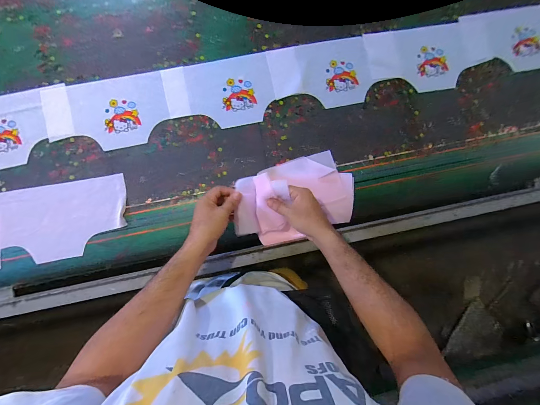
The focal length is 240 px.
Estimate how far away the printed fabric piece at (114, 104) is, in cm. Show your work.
Endpoints: (45, 123), (188, 102)
True span ~ 33.7 cm
Apparent span = sqrt((188 - 45)**2 + (123 - 102)**2) = 145 px
Depth = focal length * true span / apparent span = 240 * 33.7 / 145 = 55.8 cm
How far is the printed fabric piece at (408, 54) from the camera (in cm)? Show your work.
Endpoints: (369, 65), (463, 53)
True span ~ 23.8 cm
Apparent span = sqrt((463 - 369)**2 + (65 - 53)**2) = 95 px
Depth = focal length * true span / apparent span = 240 * 23.8 / 95 = 60.1 cm
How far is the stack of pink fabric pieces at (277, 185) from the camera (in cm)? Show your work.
Endpoints: (234, 220), (353, 180)
True span ~ 27.1 cm
Apparent span = sqrt((353 - 234)**2 + (220 - 180)**2) = 126 px
Depth = focal length * true span / apparent span = 240 * 27.1 / 126 = 51.6 cm
